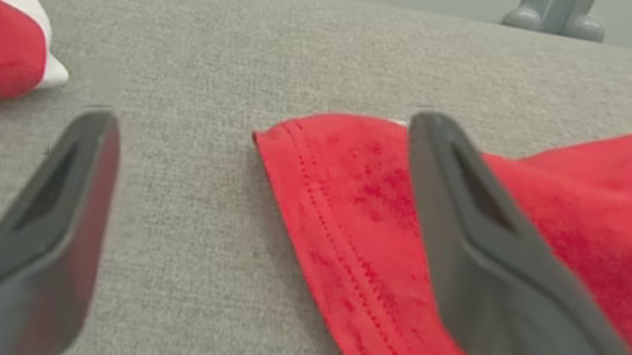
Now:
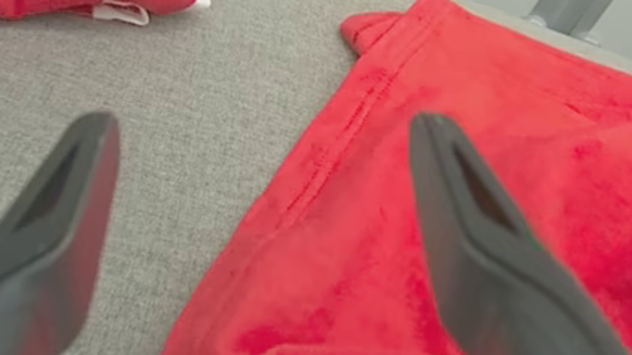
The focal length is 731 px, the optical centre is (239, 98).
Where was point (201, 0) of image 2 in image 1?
[53, 75]
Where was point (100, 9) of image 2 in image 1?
out of view
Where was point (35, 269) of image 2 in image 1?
on the gripper
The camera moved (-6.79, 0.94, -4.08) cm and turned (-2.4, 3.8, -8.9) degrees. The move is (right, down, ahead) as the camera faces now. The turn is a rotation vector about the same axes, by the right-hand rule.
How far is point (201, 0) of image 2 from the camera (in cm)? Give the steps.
In image 1: (53, 75)
Lens distortion: small
Corrected for the turn = (53, 75) rotated by (2.4, -3.8, 8.9) degrees = (8, 11)
Parallax in x = 8 - 201 = -193 px
Pixels from centre = 8 - 239 = -231 px
Depth = (focal length * move right - pixels from centre * move ahead) / parallax = (731 * (-6.79) - (-231) * (-4.08)) / (-193) = (-4963.49 - 942.48) / (-193) = -5905.97 / (-193) = 30.6 cm
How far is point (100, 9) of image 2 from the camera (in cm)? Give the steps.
In image 1: out of view, so can't triangulate
Depth ~ 29.3 cm
